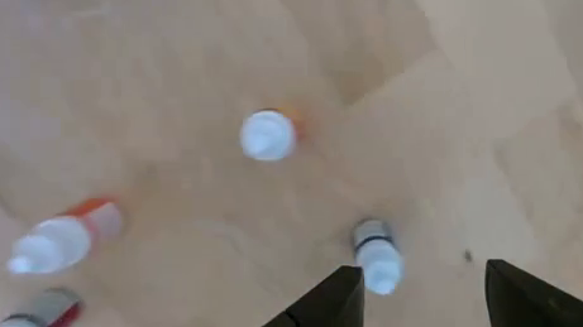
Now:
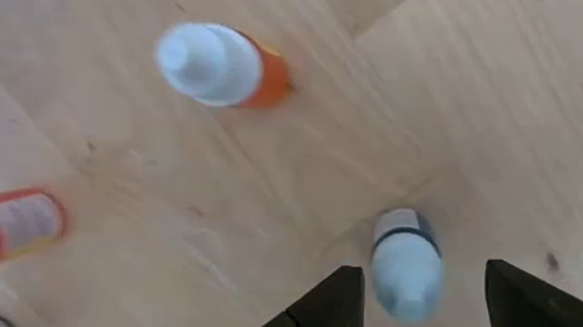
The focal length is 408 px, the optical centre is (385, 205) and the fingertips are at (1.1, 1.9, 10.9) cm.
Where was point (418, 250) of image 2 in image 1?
[386, 252]
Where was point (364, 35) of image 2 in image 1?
[353, 105]
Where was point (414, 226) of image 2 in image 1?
[382, 234]
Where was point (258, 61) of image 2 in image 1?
[292, 128]
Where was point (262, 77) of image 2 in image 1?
[296, 140]
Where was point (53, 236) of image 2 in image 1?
[118, 233]
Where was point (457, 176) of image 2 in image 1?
[409, 199]
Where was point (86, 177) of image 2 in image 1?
[145, 189]
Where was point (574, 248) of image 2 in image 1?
[483, 247]
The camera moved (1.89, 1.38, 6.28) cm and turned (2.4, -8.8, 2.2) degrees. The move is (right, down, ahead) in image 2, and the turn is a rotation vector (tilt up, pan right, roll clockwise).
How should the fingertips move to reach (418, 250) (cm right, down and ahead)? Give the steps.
Match in image 1: (386, 252)
Lens distortion: small
Without the rotation = (386, 252) rotated by (-2.4, 8.8, -2.2) degrees = (452, 269)
Disparity in x = 452 - 418 = 34 px
Pixels from centre = 452 - 385 = 67 px
Depth = (focal length · move right - pixels from centre · move ahead) / disparity = (408 · 1.89 - 67 · 6.28) / 34 = (771.12 - 420.76) / 34 = 350.36 / 34 = 10.3 cm
Right of the camera = (x - centre x) · depth / focal length = (418 - 385) · 10.3 / 408 = 0.8 cm
Down from the camera = (y - centre y) · depth / focal length = (250 - 205) · 10.3 / 408 = 1.1 cm
Offset = (right, down, depth) - fingertips = (0.8, 1.1, 10.3) - (1.1, 1.9, 10.9) = (-0.3, -0.8, -0.6) cm
Between the fingers? yes
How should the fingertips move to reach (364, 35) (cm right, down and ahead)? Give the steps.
Match in image 1: (353, 105)
Lens distortion: small
Without the rotation = (353, 105) rotated by (-2.4, 8.8, -2.2) degrees = (412, 123)
Disparity in y = 123 - 35 = 88 px
Pixels from centre = 123 - 205 = -82 px
Depth = (focal length · move down - pixels from centre · move ahead) / disparity = (408 · 1.38 - (-82) · 6.28) / 88 = (563.04 - (-514.96)) / 88 = 1078 / 88 = 12.2 cm
Right of the camera = (x - centre x) · depth / focal length = (364 - 385) · 12.2 / 408 = -0.6 cm
Down from the camera = (y - centre y) · depth / focal length = (35 - 205) · 12.2 / 408 = -5.1 cm
Offset = (right, down, depth) - fingertips = (-0.6, -5.1, 12.2) - (1.1, 1.9, 10.9) = (-1.7, -7.0, 1.3) cm
Between the fingers? no
